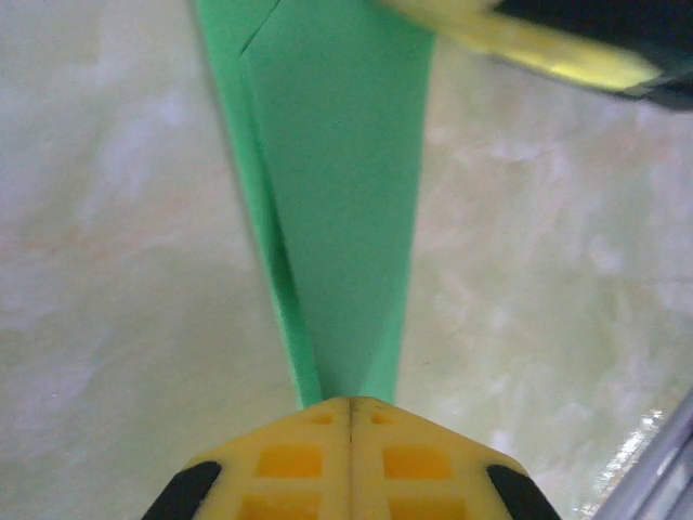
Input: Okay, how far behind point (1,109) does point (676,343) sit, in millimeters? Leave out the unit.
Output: 146
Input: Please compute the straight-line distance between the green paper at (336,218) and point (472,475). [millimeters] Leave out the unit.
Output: 54
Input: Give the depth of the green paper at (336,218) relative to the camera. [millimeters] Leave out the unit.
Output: 91
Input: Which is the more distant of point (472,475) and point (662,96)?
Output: point (662,96)
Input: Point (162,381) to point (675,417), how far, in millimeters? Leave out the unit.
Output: 259
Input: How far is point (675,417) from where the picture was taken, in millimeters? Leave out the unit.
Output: 223
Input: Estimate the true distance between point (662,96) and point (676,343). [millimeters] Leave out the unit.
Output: 177
